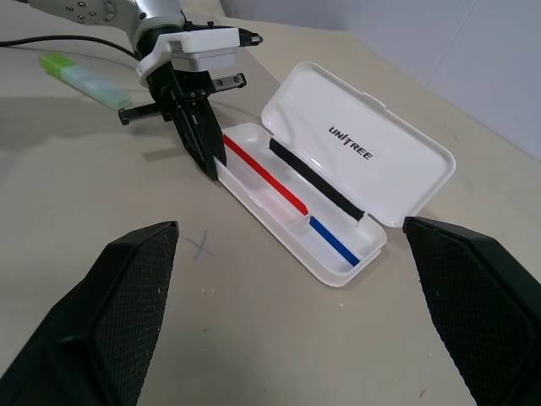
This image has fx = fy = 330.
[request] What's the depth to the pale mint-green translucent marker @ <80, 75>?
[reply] 0.379 meters
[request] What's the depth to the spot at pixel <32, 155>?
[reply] 0.288 meters
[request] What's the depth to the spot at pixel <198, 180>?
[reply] 0.318 meters
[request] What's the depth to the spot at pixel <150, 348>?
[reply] 0.080 meters
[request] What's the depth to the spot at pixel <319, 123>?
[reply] 0.354 meters
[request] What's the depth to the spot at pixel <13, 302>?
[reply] 0.201 meters
